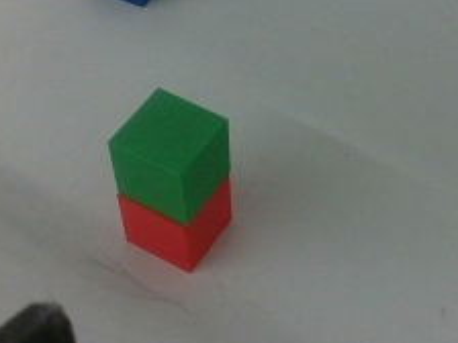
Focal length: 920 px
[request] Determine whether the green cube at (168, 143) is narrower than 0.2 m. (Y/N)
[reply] Y
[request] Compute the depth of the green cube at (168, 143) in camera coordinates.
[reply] Maybe 20.6 in.
